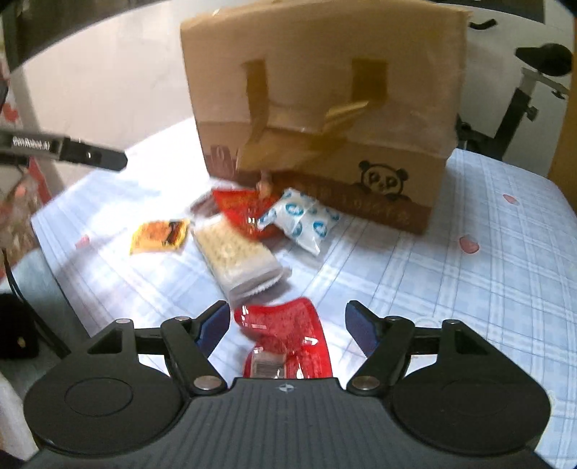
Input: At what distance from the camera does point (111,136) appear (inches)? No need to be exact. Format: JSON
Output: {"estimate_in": 40}
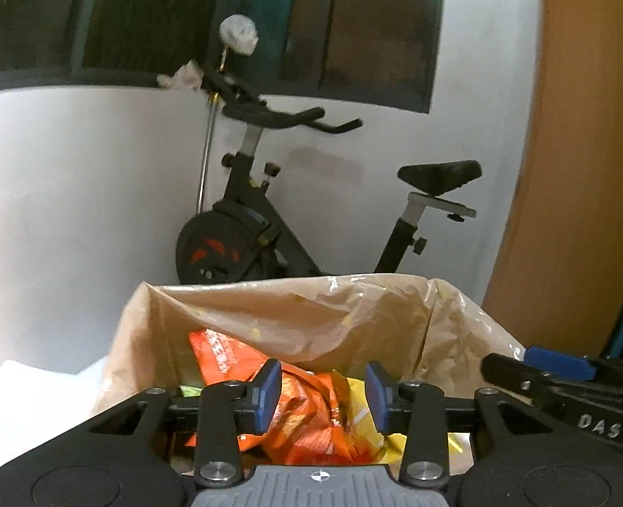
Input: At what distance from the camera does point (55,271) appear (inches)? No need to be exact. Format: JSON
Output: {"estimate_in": 36}
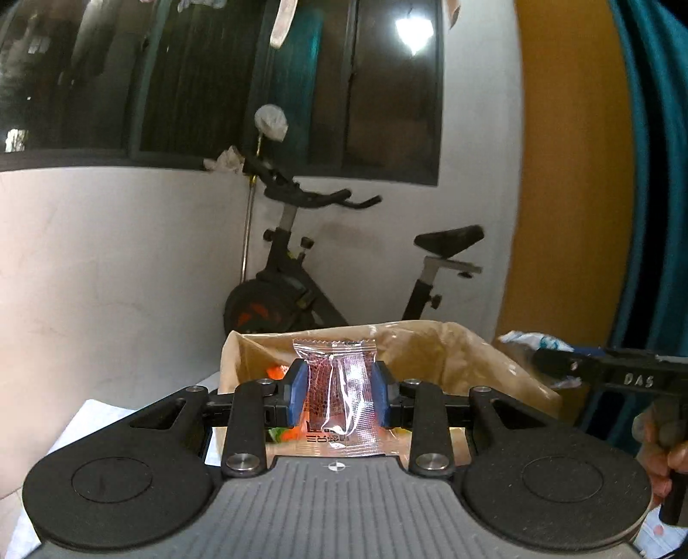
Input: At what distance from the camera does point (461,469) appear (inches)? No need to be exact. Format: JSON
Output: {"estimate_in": 2}
